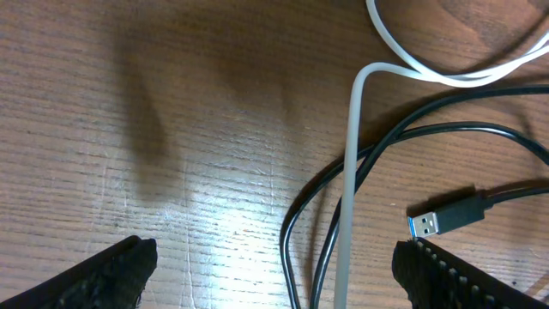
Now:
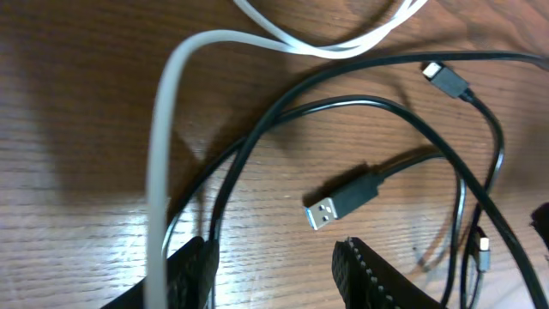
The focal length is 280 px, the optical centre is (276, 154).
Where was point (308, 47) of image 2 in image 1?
[436, 75]
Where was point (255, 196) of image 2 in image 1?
[365, 199]
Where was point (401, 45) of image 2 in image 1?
[531, 75]
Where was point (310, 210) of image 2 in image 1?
[413, 221]
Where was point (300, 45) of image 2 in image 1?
[429, 73]
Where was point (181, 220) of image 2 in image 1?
[304, 208]
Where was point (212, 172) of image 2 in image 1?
[337, 173]
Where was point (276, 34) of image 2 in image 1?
[411, 64]
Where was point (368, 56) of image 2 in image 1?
[495, 85]
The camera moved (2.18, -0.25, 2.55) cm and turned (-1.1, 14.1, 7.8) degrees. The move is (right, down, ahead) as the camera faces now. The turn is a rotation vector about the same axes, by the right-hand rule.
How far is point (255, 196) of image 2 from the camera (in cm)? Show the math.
Same point in image 1: (365, 199)
Lens distortion: small
Corrected for the turn = (365, 199) rotated by (1.1, -14.1, -7.8) degrees = (298, 184)
Disparity in x = 298 - 255 = 43 px
Pixels from centre = 298 - 276 = 22 px
Depth = (focal length * move right - pixels from centre * move ahead) / disparity = (280 * 2.18 - 22 * 2.55) / 43 = (610.4 - 56.1) / 43 = 554.3 / 43 = 12.9 cm
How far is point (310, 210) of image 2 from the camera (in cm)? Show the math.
Same point in image 1: (413, 221)
Lens distortion: small
Corrected for the turn = (413, 221) rotated by (1.1, -14.1, -7.8) degrees = (342, 197)
Disparity in x = 342 - 310 = 32 px
Pixels from centre = 342 - 276 = 66 px
Depth = (focal length * move right - pixels from centre * move ahead) / disparity = (280 * 2.18 - 66 * 2.55) / 32 = (610.4 - 168.3) / 32 = 442.1 / 32 = 13.8 cm
